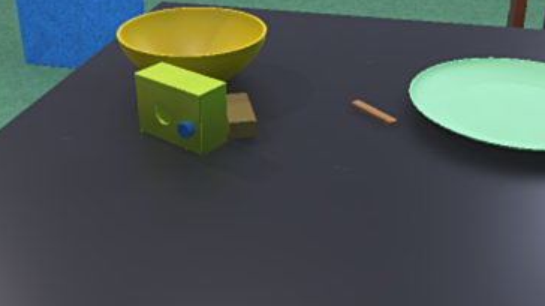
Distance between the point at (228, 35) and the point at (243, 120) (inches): 8.6
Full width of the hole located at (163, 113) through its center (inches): 0.9
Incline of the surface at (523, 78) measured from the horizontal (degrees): 13
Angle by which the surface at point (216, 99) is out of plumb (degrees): 0
